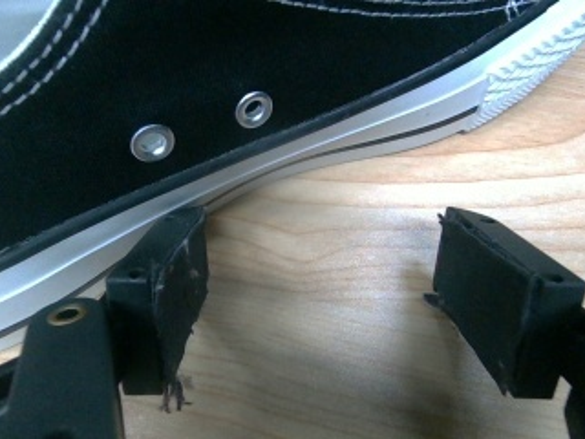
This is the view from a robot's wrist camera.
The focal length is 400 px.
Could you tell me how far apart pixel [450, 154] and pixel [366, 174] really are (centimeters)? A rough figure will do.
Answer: about 3 centimeters
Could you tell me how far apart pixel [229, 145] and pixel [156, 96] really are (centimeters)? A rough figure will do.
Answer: about 2 centimeters
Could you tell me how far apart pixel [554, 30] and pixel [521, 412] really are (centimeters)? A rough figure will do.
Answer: about 11 centimeters
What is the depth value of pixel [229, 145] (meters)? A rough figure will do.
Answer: about 0.08 meters
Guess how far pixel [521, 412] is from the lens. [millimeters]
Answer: about 100 millimeters
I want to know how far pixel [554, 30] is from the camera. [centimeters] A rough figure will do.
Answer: about 12 centimeters
